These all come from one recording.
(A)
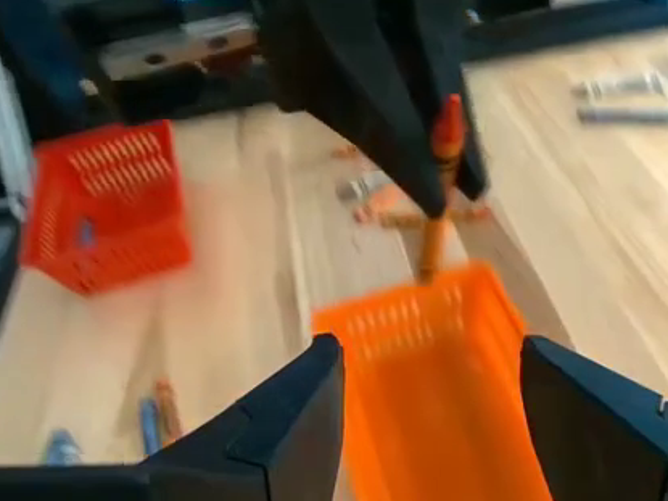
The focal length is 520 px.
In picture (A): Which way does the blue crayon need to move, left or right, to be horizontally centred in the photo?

right

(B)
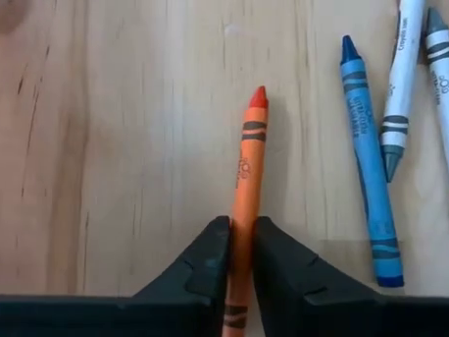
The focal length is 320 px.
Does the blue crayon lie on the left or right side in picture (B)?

right

